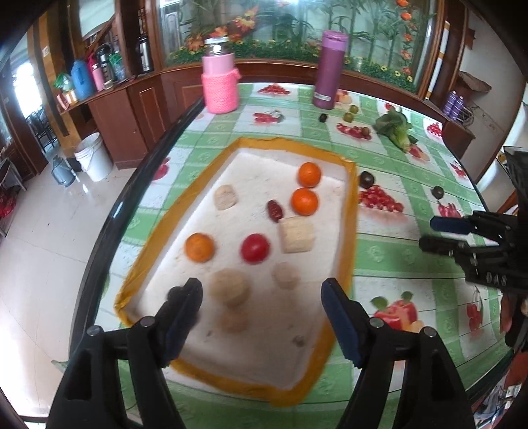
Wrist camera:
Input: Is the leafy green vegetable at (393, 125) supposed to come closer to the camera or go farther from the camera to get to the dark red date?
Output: Closer
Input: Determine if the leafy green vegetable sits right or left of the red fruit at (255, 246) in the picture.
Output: Right
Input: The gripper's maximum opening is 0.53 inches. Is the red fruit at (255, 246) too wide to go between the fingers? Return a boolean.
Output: True
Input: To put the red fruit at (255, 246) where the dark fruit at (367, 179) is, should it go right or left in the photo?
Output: Right
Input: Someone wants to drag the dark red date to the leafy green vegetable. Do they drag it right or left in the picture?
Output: Right
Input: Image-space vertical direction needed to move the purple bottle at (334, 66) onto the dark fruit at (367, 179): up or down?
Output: Down
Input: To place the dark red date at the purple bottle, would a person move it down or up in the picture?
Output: Up
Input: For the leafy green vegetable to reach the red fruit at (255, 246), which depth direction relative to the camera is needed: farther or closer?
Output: Closer
